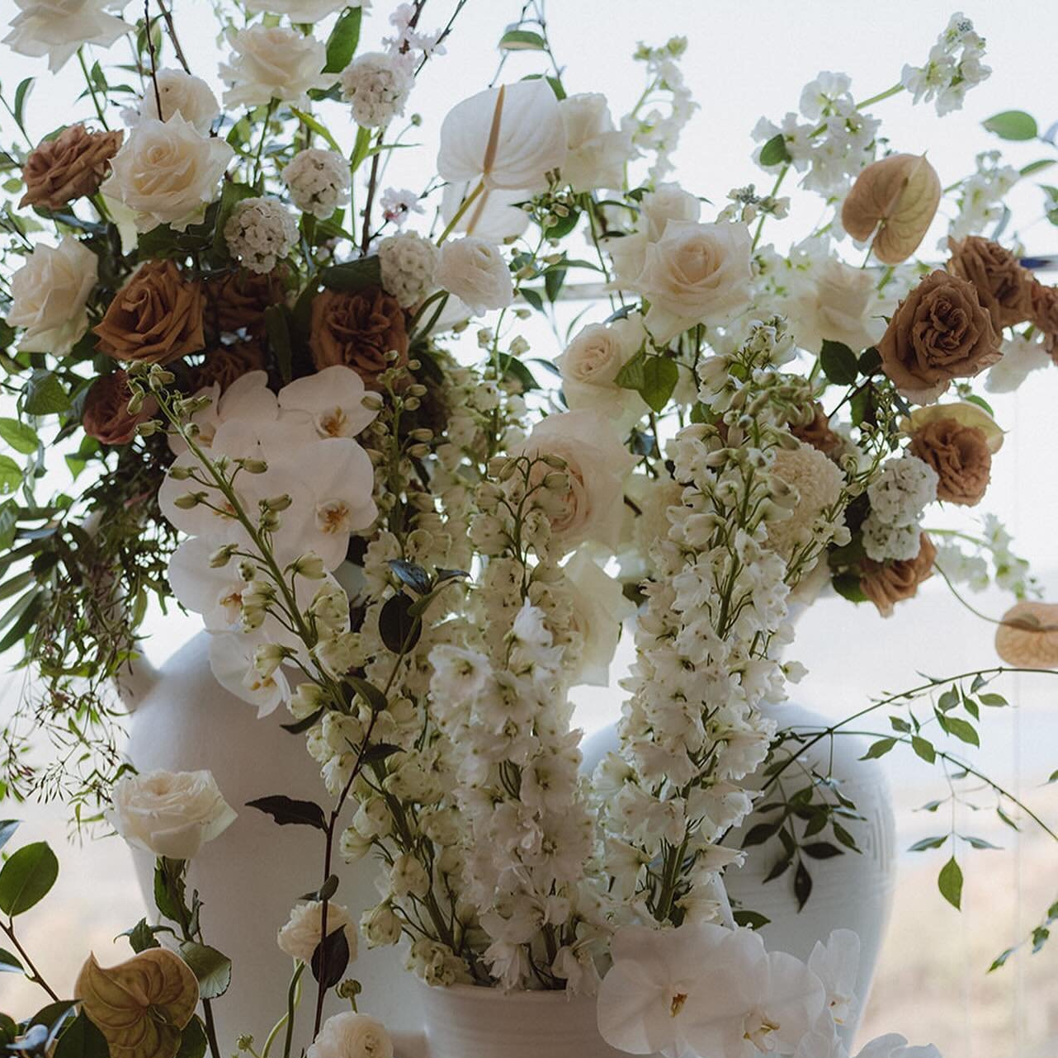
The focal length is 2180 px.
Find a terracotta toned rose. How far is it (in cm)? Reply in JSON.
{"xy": [938, 334], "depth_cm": 136.5}
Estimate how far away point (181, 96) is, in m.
1.347
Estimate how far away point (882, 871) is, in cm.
152.9
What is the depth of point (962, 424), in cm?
148.8
